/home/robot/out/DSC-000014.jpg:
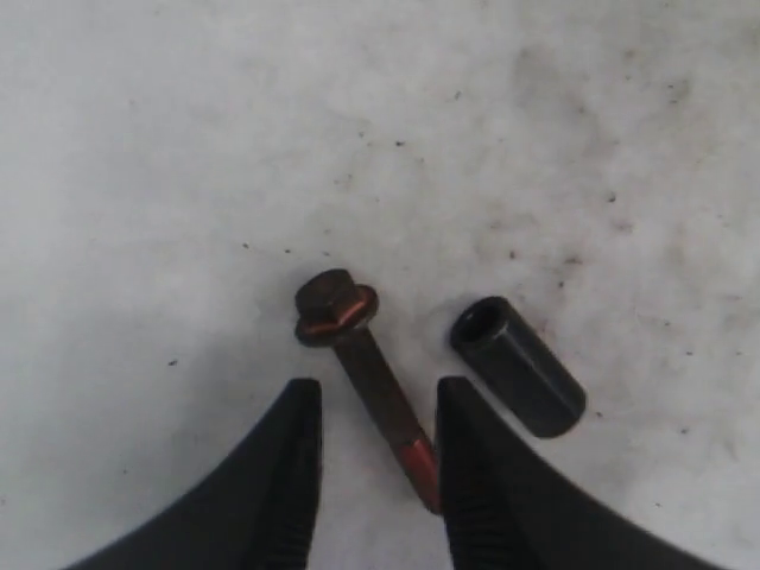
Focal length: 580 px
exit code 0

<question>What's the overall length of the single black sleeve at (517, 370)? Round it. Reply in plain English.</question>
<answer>Tip to tip, the single black sleeve at (517, 370) measures about 4 centimeters.</answer>
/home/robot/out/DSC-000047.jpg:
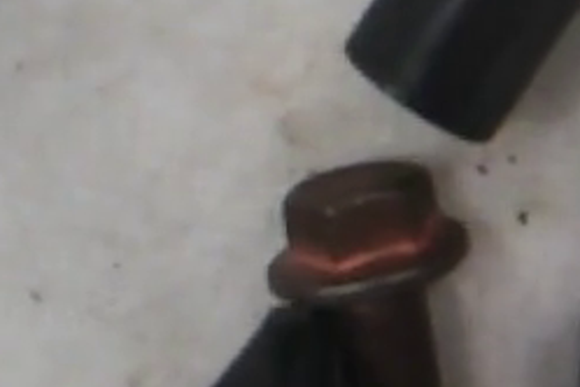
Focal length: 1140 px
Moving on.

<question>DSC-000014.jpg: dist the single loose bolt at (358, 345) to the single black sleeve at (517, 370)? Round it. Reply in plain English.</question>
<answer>The real-world distance between the single loose bolt at (358, 345) and the single black sleeve at (517, 370) is approximately 4 centimeters.</answer>
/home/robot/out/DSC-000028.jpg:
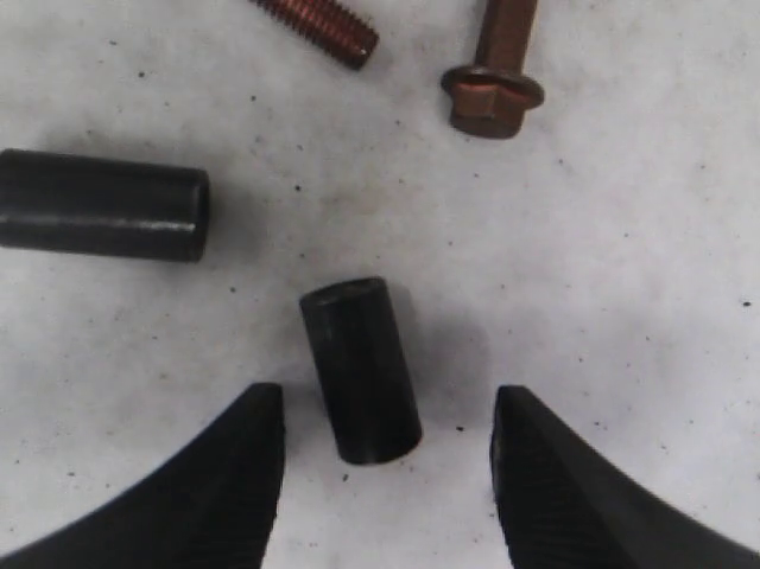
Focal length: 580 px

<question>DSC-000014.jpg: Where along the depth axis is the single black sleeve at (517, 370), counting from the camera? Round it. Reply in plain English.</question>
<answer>In camera coordinates, the single black sleeve at (517, 370) has a depth of 13 centimeters.</answer>
